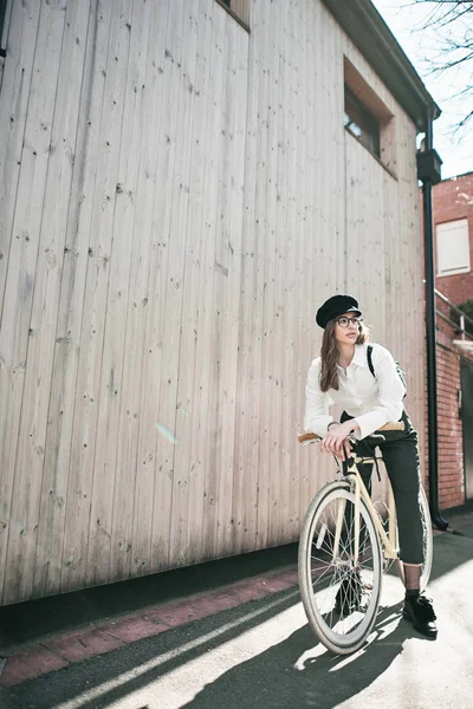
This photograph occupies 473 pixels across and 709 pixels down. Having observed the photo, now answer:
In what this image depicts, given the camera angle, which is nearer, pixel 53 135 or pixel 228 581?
pixel 53 135

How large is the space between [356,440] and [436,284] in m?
13.8

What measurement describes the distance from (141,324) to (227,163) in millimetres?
1676

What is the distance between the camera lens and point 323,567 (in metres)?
2.69

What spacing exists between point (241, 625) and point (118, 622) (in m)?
0.66

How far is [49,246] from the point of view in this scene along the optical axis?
2730 millimetres

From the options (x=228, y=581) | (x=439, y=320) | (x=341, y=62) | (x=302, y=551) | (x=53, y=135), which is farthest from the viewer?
(x=439, y=320)

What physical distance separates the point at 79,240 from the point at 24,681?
2135 mm

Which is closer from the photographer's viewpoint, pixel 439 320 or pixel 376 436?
pixel 376 436

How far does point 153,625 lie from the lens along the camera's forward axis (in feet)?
8.73

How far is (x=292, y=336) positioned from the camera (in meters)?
4.58

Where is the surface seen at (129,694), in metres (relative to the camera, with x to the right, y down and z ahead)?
(-0.41, 1.31, 1.95)

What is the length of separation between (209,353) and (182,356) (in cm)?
29

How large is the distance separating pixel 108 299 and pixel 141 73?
163 cm

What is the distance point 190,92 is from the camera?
3.80 m

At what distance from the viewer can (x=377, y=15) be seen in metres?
6.35

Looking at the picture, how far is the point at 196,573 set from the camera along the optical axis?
3393 mm

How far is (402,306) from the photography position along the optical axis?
683 centimetres

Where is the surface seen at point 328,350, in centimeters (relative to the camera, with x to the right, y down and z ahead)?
(53, -2, 291)

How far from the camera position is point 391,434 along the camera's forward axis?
114 inches

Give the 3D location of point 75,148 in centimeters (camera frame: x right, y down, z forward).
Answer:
(-93, -119, 293)

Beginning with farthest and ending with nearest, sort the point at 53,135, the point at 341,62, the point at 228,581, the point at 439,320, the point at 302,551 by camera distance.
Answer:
the point at 439,320 → the point at 341,62 → the point at 228,581 → the point at 53,135 → the point at 302,551

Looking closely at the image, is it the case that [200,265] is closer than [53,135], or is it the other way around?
[53,135]
